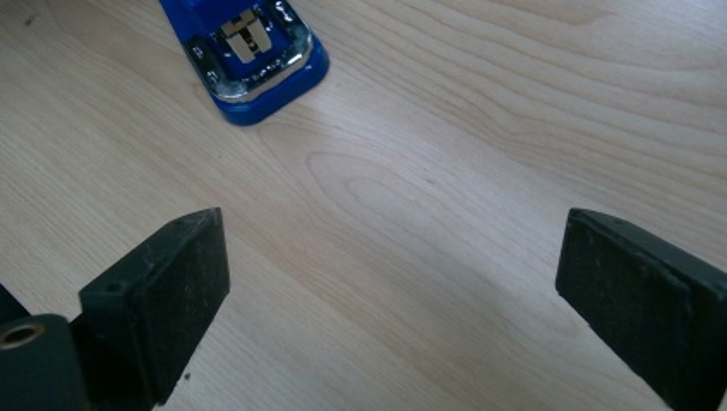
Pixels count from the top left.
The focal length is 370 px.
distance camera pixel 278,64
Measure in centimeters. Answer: 16.5
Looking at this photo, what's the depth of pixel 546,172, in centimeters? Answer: 15.1
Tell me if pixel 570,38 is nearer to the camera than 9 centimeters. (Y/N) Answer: N.
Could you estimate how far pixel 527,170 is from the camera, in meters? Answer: 0.152
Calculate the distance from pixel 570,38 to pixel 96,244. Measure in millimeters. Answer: 235
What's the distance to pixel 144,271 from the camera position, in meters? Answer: 0.065
